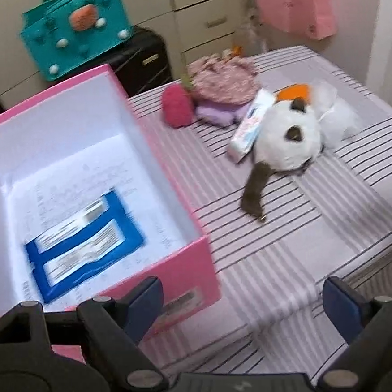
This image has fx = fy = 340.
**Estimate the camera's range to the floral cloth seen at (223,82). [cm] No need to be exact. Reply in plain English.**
The floral cloth seen at (223,82) is at a depth of 39 cm.

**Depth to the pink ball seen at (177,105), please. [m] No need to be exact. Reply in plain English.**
The pink ball seen at (177,105) appears at a camera distance of 0.41 m.

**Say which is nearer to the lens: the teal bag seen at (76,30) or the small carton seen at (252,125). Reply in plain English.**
Comparing the teal bag seen at (76,30) with the small carton seen at (252,125), the nearer to the camera is the small carton.

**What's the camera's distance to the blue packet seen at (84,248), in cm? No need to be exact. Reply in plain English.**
From the viewpoint of this photo, the blue packet seen at (84,248) is 31 cm away.

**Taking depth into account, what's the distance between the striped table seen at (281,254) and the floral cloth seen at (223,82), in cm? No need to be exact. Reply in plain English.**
distance from the striped table seen at (281,254) to the floral cloth seen at (223,82) is roughly 22 cm

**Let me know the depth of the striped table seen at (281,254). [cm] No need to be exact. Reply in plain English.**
The depth of the striped table seen at (281,254) is 32 cm.

